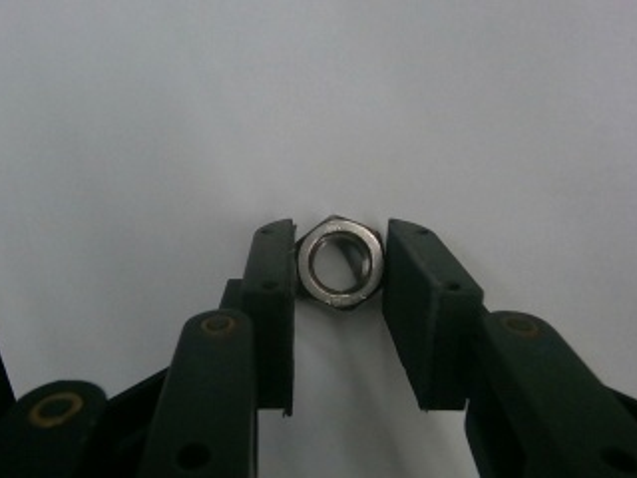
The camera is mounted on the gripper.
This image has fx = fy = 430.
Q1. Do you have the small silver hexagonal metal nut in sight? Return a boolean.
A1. true

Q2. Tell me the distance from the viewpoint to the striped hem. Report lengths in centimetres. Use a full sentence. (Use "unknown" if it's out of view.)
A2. unknown

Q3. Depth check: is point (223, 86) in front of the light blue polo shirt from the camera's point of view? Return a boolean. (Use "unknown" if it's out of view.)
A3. unknown

